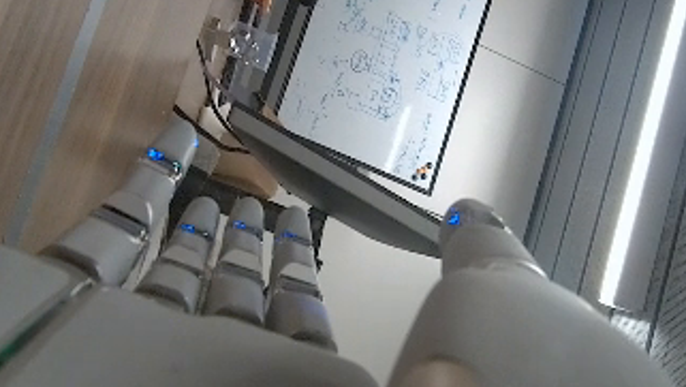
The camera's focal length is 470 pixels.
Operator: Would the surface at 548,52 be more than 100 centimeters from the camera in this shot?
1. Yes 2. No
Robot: 1
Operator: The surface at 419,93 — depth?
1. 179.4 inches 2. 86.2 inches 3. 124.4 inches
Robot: 2
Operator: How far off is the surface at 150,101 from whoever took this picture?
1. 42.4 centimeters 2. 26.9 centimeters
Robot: 1
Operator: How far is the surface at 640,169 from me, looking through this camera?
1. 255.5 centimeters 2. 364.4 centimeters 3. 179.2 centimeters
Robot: 3
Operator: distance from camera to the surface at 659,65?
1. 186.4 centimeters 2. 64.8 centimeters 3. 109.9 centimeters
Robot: 1
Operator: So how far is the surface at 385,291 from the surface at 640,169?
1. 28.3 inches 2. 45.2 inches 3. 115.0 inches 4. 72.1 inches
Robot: 2
